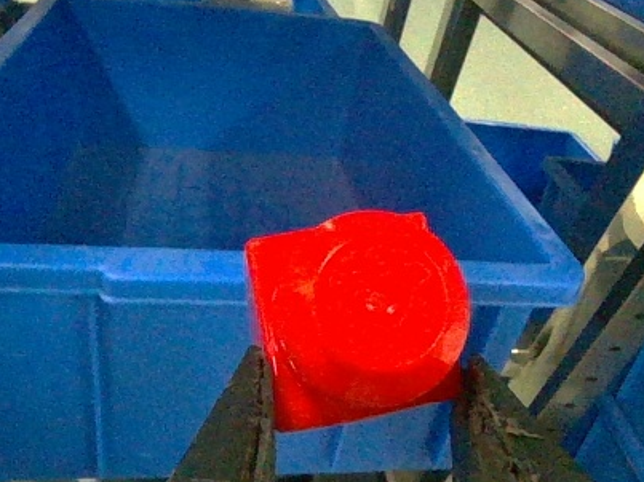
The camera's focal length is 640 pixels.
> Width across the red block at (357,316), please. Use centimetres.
3.1
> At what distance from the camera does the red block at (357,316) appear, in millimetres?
88
